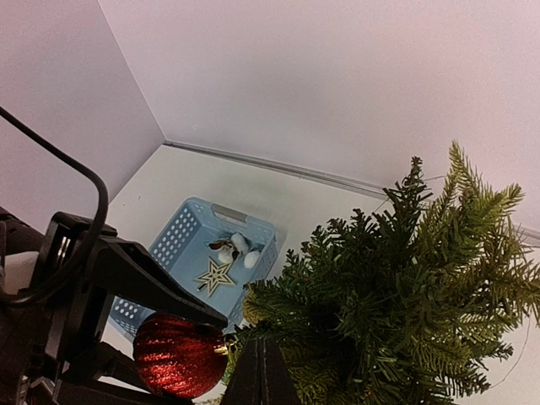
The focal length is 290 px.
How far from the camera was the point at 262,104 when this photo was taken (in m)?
0.603

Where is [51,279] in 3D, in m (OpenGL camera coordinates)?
(-0.094, -0.034, -0.101)

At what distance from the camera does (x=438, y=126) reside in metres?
0.437

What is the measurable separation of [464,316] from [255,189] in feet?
1.910

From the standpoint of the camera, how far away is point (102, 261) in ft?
0.385

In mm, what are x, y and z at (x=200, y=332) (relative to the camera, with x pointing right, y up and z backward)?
(-34, -70, -144)

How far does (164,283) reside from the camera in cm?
14.9

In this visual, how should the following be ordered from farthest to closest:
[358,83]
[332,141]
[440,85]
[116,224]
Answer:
[116,224]
[332,141]
[358,83]
[440,85]

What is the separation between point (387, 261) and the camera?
139 mm

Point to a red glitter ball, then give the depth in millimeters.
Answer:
[179, 354], 134 millimeters

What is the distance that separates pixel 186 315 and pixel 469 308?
0.139 meters

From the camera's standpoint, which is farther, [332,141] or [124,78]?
[124,78]

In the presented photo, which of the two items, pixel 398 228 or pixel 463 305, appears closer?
pixel 463 305

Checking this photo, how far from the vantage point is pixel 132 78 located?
72.2 cm

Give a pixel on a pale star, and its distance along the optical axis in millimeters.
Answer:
(214, 277), 546 millimeters

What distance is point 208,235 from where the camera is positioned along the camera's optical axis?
611 millimetres

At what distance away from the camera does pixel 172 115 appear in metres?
0.788

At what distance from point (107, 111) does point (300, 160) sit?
1.757 ft

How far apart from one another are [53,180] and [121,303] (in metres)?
0.374
